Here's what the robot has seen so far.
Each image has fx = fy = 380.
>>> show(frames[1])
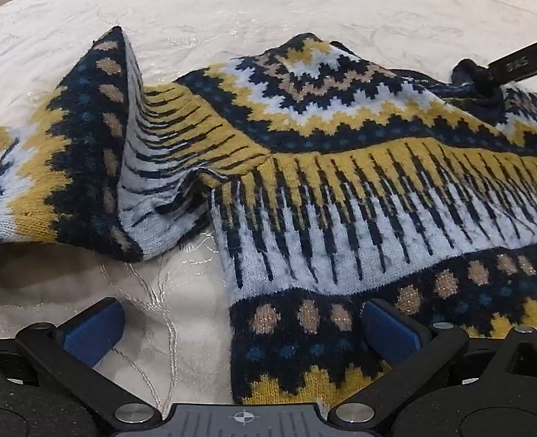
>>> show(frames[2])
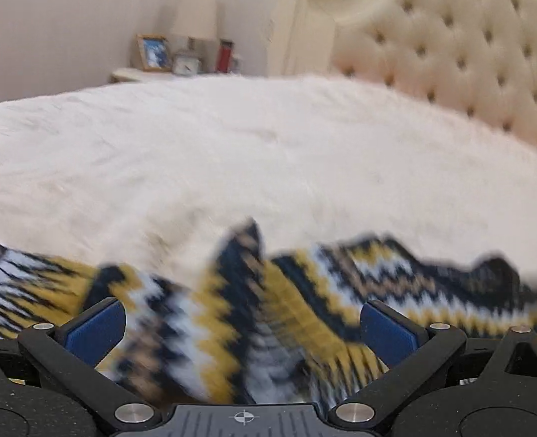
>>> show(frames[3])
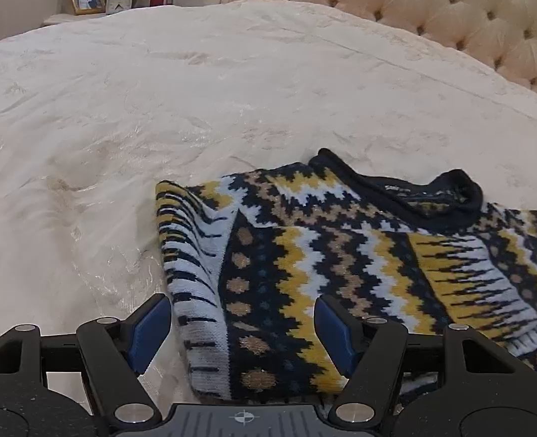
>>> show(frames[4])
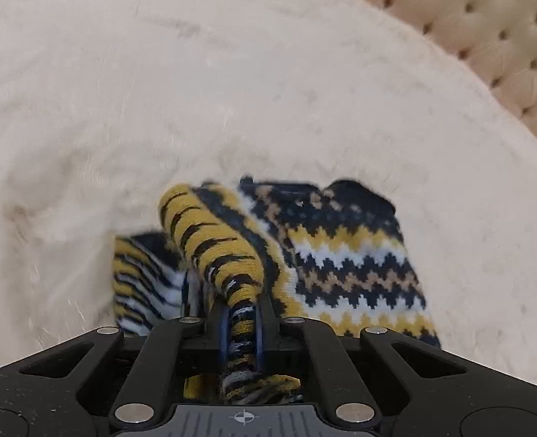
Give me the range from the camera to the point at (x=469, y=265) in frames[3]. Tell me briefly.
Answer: Roughly 25.9cm.
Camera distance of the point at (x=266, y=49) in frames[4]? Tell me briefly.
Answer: Its depth is about 46.7cm.
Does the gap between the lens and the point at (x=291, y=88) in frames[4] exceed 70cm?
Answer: No.
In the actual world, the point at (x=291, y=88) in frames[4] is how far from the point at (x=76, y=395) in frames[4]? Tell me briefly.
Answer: I get 40.6cm.
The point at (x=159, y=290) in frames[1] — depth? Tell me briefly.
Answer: Close to 12.3cm.
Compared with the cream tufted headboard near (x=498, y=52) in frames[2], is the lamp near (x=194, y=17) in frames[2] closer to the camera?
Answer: No.
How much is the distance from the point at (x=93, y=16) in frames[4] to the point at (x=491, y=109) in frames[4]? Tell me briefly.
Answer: The distance is about 92.9cm.
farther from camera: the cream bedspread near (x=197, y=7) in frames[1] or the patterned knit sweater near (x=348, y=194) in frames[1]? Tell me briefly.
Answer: Looks like the cream bedspread.
